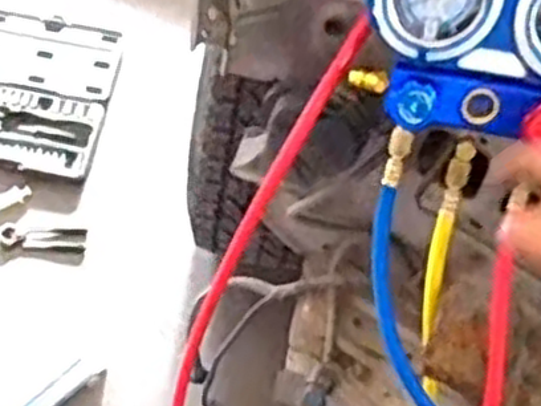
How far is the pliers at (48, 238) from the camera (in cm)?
160.4
